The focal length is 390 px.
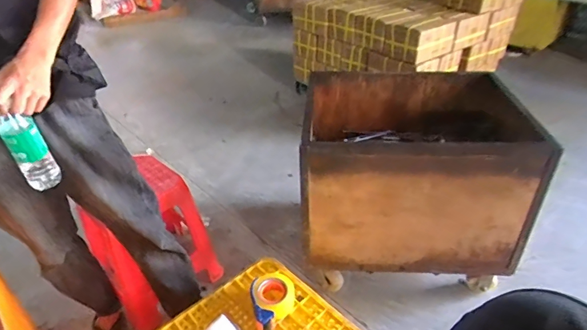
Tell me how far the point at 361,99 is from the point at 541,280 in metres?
0.903

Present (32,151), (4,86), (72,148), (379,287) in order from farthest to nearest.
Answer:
(379,287)
(72,148)
(32,151)
(4,86)

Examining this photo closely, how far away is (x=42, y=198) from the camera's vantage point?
101.1cm

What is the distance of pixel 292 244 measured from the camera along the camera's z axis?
166.6 centimetres

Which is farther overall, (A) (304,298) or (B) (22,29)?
(A) (304,298)

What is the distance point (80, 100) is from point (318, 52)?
198.8 centimetres

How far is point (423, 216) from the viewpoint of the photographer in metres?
1.197

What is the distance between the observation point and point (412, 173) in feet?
3.577

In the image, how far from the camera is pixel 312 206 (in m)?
1.224

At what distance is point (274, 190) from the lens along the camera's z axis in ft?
6.939

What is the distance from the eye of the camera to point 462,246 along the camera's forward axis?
3.885 feet

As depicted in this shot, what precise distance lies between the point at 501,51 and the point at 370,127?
133.8 cm

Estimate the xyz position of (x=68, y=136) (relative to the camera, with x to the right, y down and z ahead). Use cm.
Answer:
(-51.7, -6.5, 91.0)

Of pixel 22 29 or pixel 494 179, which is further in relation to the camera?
pixel 494 179

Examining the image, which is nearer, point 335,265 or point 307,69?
point 335,265

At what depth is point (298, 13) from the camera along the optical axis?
105.44 inches

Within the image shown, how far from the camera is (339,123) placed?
5.712 ft

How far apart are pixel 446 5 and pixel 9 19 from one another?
225.9 cm

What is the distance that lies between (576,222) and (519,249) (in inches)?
23.01

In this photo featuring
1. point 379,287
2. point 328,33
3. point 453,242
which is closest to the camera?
point 453,242

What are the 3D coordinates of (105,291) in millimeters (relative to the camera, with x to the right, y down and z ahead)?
(-607, 409, 1277)

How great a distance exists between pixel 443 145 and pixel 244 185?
1295 mm

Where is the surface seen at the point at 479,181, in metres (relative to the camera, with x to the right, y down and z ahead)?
(0.505, 0.044, 1.070)
